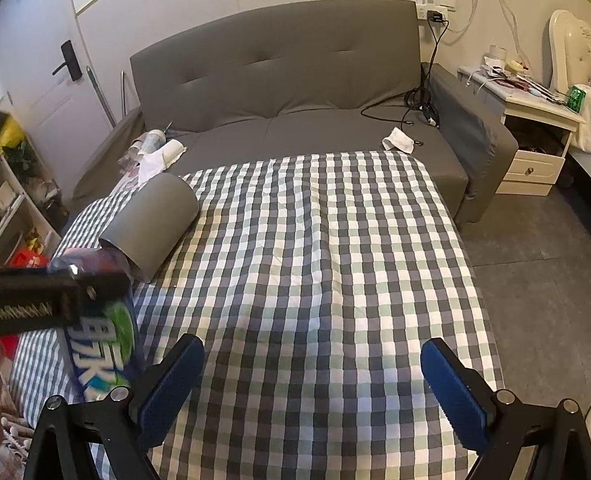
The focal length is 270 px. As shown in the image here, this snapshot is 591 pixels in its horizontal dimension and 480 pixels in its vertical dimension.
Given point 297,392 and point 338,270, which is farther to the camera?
point 338,270

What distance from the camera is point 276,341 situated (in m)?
0.187

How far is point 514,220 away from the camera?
800 millimetres

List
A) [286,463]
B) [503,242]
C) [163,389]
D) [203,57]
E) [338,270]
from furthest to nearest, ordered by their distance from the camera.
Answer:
1. [203,57]
2. [503,242]
3. [338,270]
4. [286,463]
5. [163,389]

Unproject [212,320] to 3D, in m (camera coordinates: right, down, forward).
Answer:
(-0.068, 0.064, 0.207)

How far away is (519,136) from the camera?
0.825 metres

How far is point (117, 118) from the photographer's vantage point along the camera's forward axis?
3.432ft

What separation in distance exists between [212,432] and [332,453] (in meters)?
0.083

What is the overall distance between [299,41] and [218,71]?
1.043 ft

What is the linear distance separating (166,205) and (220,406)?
0.184 meters

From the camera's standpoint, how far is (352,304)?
0.196 meters

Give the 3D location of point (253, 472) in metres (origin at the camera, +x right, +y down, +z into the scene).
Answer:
(-0.031, 0.147, 0.125)

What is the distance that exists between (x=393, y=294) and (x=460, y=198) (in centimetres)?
61.0

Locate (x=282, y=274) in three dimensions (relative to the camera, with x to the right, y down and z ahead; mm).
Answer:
(-11, 28, 227)

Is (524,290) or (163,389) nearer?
(163,389)

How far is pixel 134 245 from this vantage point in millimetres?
210

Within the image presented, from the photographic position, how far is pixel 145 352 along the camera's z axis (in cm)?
19.5

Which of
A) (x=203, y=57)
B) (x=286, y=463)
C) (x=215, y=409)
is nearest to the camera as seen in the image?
(x=286, y=463)

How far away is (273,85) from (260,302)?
0.921 metres

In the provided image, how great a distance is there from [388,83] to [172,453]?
3.589 ft

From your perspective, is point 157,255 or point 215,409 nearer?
point 215,409

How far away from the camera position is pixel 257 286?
21.9 centimetres

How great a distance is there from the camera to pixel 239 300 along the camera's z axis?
8.33 inches
